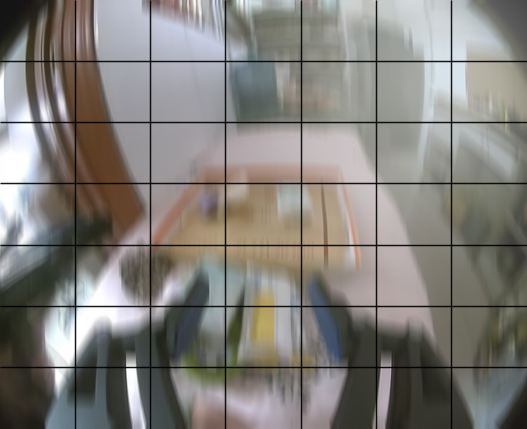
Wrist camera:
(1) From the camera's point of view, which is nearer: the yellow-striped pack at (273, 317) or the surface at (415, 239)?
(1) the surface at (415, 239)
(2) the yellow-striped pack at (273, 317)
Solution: (2)
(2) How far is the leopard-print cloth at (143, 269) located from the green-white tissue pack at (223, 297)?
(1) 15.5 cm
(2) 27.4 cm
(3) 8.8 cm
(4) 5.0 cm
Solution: (1)
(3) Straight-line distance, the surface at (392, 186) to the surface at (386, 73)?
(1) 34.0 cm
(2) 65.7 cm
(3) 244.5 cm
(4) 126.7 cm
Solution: (4)
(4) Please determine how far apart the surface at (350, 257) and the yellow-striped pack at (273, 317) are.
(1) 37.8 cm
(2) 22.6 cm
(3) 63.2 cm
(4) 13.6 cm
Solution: (4)
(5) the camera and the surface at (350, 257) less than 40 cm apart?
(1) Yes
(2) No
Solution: (1)
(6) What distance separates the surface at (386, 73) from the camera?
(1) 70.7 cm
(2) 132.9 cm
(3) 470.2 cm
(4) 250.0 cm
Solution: (2)
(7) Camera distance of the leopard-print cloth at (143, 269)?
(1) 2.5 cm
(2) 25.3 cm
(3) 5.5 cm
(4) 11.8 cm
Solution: (2)
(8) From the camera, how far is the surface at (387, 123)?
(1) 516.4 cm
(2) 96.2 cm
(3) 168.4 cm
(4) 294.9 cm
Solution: (3)
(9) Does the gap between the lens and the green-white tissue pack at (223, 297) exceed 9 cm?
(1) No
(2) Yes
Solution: (2)
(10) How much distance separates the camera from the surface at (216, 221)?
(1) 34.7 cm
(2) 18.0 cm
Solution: (1)
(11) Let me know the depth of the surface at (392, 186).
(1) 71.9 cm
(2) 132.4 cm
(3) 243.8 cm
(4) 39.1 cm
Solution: (2)
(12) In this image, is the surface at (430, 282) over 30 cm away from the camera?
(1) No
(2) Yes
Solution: (2)
